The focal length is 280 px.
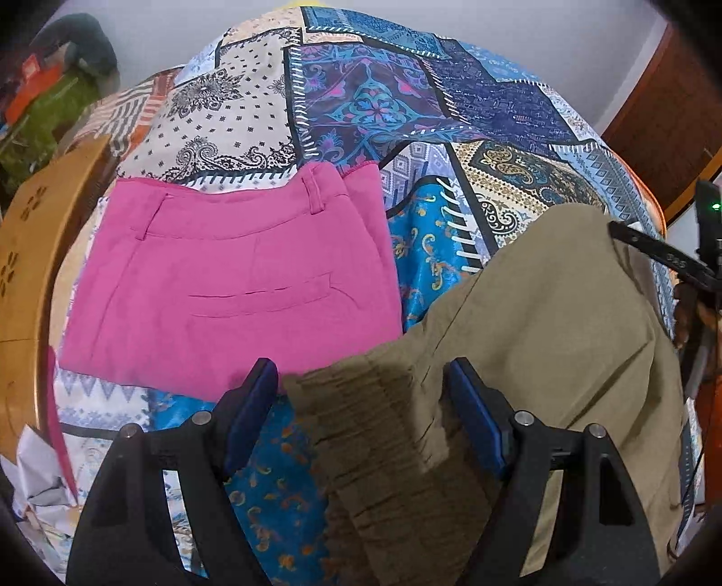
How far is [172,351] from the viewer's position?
0.459 feet

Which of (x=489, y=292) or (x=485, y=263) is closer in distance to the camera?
(x=489, y=292)

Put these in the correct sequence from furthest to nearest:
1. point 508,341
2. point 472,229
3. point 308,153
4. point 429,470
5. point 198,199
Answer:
point 308,153
point 198,199
point 472,229
point 508,341
point 429,470

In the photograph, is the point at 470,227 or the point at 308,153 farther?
the point at 308,153

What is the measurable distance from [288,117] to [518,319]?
307mm

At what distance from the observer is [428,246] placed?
148mm

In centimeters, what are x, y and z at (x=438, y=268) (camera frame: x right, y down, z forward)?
(4.1, -1.2, 14.6)

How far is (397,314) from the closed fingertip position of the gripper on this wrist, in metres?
0.03

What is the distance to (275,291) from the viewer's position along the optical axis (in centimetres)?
16.0

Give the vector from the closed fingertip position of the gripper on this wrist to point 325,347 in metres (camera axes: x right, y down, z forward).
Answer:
(-0.019, -0.006, 0.006)

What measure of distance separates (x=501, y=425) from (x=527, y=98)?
1.540ft

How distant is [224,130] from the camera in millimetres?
225

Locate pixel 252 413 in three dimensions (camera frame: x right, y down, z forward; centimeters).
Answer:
(-3.6, 4.1, 8.0)

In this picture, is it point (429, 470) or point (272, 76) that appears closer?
point (429, 470)

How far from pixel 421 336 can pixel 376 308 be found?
0.097 feet

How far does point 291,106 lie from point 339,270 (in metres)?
0.25

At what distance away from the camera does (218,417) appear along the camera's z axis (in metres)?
0.07

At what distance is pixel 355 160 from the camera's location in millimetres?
207

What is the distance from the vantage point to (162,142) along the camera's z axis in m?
0.21

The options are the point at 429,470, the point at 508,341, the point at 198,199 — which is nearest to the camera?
the point at 429,470

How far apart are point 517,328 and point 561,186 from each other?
0.492 feet

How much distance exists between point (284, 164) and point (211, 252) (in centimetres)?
12.8

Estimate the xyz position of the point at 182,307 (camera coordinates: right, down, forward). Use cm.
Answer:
(-11.7, 1.1, 15.2)

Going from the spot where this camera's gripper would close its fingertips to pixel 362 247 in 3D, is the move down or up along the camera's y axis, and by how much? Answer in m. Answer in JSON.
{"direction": "up", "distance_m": 0.059}

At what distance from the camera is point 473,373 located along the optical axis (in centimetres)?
9.3

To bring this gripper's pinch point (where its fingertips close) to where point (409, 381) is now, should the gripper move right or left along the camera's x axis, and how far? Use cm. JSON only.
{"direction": "right", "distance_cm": 1.9}

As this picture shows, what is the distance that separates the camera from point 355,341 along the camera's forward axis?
0.437 feet
